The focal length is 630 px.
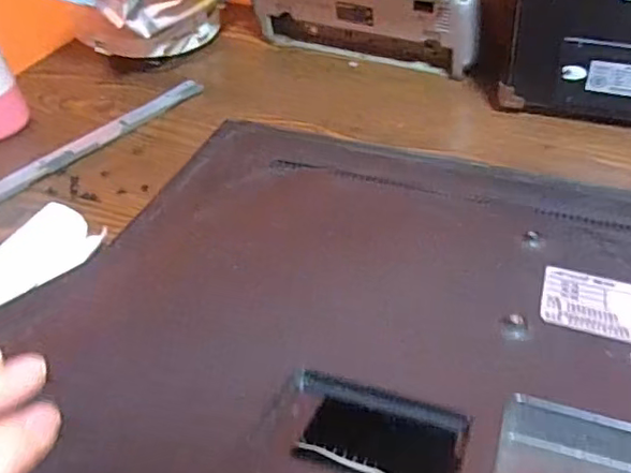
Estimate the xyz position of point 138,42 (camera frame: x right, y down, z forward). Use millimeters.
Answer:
(-175, -198, 683)

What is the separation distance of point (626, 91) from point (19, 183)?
534 mm

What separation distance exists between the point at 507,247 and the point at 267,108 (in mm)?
398

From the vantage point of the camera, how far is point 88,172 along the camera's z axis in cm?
59.3

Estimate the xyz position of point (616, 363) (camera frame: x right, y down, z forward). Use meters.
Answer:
(0.123, 0.052, 0.243)

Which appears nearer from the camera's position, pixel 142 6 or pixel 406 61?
pixel 142 6

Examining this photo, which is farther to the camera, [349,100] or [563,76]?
[349,100]

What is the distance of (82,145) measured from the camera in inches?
23.81

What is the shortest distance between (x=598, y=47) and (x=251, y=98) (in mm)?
350

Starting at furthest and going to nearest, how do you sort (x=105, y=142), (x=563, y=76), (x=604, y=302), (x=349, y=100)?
(x=349, y=100) > (x=105, y=142) > (x=563, y=76) > (x=604, y=302)

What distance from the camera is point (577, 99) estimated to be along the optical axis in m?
0.567

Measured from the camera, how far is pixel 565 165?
1.766 ft

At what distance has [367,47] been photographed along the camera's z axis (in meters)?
0.721

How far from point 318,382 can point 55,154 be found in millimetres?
448

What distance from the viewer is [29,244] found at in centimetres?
49.7

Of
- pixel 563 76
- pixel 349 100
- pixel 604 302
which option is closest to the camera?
pixel 604 302

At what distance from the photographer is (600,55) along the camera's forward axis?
53.2 centimetres

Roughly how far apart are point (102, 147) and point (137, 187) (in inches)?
2.41

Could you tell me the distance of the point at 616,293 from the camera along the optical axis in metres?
0.294

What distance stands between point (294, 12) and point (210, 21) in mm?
97

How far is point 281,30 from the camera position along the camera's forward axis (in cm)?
73.1

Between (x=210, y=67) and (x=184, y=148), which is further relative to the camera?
(x=210, y=67)

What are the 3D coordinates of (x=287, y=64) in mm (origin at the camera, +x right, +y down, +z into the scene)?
(-28, -192, 722)
